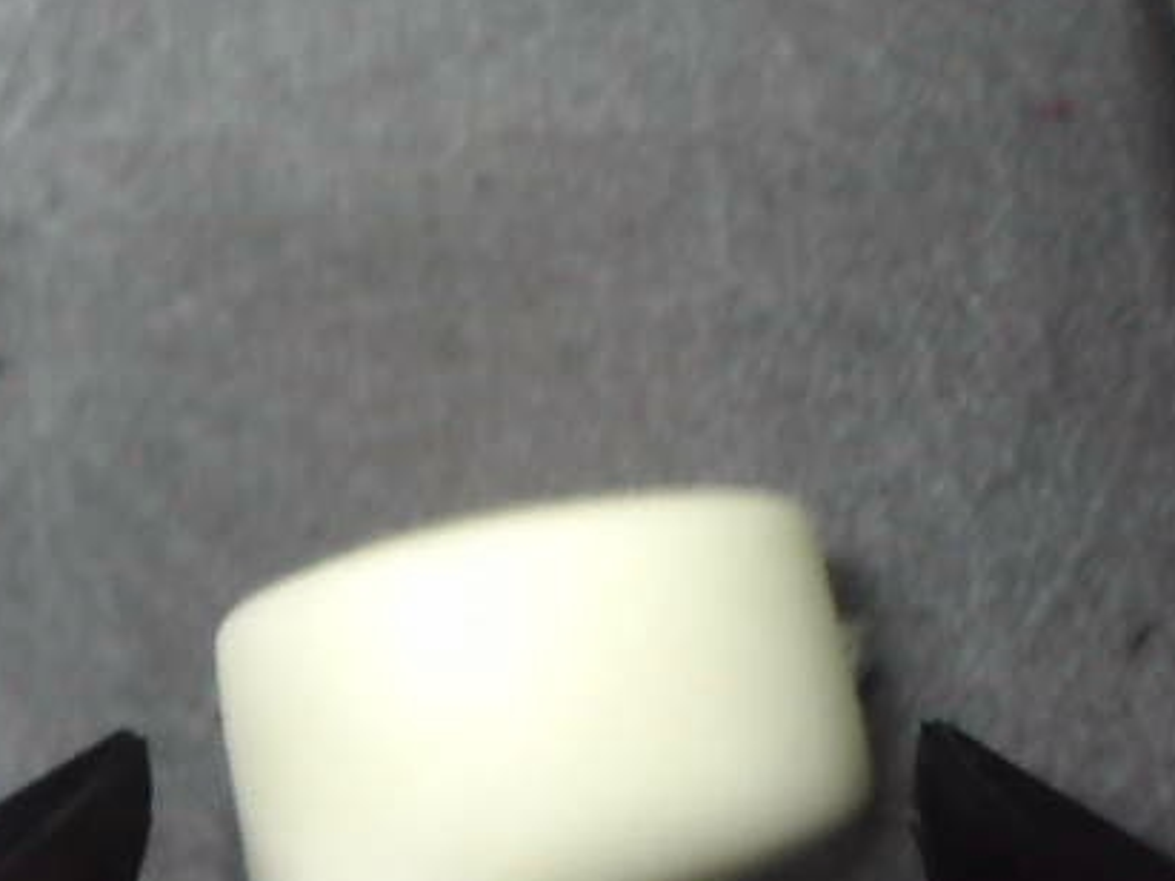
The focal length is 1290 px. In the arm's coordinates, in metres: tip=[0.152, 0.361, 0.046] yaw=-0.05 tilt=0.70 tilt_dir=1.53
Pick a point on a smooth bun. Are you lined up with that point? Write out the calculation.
Smooth bun: at (544, 719)
Going straight down, the gripper lands at: (542, 771)
Error right in the image ≈ 0.001 m
Error up in the image ≈ 0.004 m
Image right, in the arm's axes = (cos(yaw), sin(yaw)) = (cos(-0.05), sin(-0.05)) = (0.999, -0.050)
Image up, in the arm's axes = (-sin(yaw), cos(yaw)) = (0.050, 0.999)
Move = error right × image right + error up × image up = 0.001 × (0.999, -0.050) + 0.004 × (0.050, 0.999) = (0.001, 0.004) m
Goal = tip + move = (0.152, 0.361) + (0.001, 0.004) = (0.153, 0.365) m
Length of the move = √(0.001² + 0.004²) = 0.004 m
Lined up (within 0.02 m)? 0.004 < 0.02, so yes
